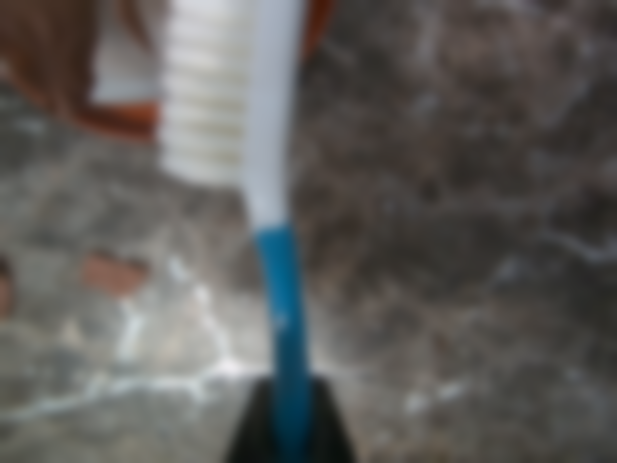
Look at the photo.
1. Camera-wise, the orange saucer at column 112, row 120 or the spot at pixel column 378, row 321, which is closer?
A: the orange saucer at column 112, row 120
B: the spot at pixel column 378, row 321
A
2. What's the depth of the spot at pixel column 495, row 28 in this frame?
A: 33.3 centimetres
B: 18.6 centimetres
B
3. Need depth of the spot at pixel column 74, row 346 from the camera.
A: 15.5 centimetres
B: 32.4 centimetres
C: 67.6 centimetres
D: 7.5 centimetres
A
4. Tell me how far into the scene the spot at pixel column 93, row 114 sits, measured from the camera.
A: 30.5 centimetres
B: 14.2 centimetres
B
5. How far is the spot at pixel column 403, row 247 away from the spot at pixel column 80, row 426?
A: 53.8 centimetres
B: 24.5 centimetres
B
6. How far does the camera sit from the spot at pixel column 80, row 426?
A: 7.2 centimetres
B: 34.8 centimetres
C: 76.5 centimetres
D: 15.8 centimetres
D
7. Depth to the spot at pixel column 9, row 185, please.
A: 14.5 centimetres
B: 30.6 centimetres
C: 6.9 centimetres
A
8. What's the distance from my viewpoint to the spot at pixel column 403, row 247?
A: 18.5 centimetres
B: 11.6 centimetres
A
